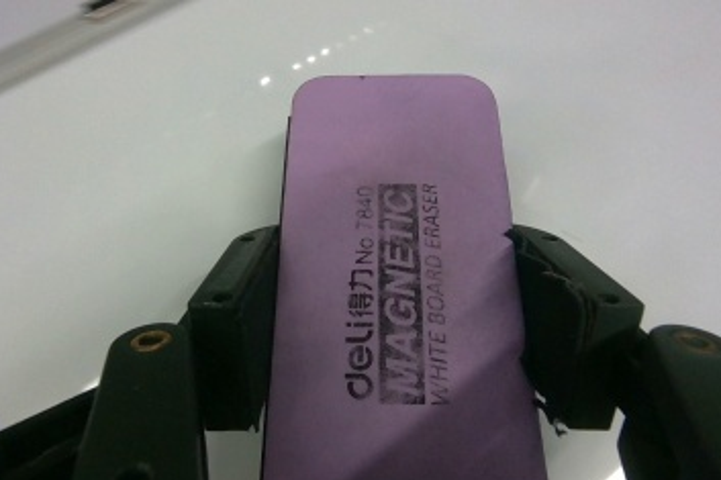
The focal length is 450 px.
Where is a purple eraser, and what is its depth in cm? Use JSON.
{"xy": [401, 411], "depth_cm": 7.6}
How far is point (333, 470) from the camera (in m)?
0.072
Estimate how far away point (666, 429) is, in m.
0.054
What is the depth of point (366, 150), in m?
0.095
